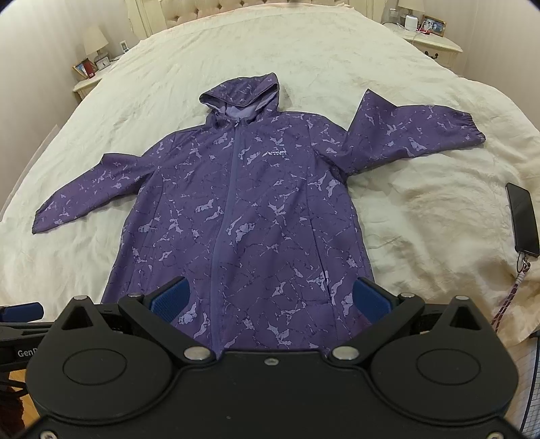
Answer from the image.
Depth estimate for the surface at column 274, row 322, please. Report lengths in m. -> 0.332 m
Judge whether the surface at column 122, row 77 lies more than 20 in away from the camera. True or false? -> true
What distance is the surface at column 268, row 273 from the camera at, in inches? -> 14.3 in
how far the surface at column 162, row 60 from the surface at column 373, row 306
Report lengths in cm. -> 129.3 cm
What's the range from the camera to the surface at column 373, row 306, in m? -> 0.103 m
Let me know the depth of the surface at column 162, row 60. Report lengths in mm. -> 917 mm
